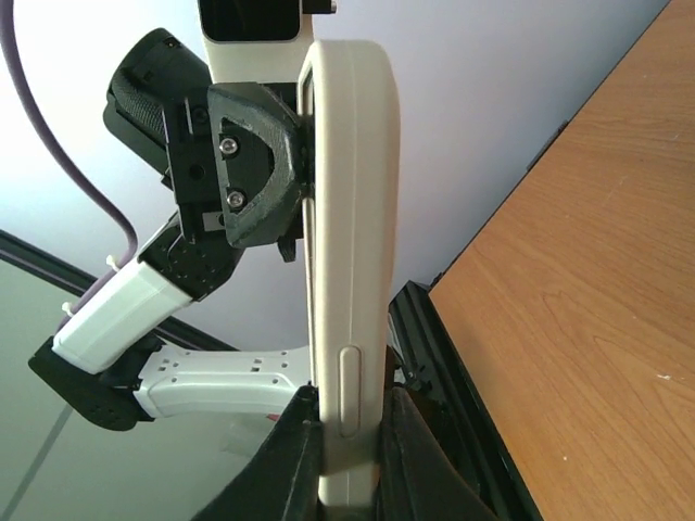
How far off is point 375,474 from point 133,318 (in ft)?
1.100

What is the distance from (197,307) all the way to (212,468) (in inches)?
18.66

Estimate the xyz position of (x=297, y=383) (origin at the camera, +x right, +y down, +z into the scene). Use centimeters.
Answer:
(-4.7, 11.7, 39.8)

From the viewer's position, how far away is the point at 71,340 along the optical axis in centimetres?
38.1

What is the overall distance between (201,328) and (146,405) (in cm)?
33.5

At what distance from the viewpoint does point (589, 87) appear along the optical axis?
61.4 cm

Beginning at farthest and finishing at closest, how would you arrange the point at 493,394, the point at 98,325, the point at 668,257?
the point at 493,394 > the point at 98,325 > the point at 668,257

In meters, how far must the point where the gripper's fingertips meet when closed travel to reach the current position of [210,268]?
0.233

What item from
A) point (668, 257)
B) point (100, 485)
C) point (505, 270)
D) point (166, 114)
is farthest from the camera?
point (100, 485)

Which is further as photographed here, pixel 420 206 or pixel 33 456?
pixel 33 456

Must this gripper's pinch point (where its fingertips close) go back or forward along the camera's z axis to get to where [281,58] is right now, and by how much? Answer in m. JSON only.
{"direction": "forward", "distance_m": 0.089}

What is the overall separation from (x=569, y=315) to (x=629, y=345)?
6.9cm

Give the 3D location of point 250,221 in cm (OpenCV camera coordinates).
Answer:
(-3.6, -1.3, 15.6)

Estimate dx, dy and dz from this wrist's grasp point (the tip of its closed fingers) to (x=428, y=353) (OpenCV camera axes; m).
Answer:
(0.104, 0.090, 0.455)

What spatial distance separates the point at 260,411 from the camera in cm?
41.9

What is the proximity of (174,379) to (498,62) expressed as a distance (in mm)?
583

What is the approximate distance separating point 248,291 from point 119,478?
2.115 ft

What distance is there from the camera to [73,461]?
3.172 feet

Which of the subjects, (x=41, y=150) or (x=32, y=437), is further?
(x=32, y=437)

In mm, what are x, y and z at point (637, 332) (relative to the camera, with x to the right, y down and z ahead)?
(224, 57, 324)

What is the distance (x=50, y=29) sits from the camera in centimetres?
54.0

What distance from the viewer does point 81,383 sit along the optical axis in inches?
15.83

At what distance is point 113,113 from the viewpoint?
0.253 m

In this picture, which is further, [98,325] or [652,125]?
[652,125]

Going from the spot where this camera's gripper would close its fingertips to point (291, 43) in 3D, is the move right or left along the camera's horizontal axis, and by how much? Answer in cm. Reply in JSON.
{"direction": "left", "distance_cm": 2.6}

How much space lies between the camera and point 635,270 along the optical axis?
354mm

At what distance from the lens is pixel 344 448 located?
0.077m
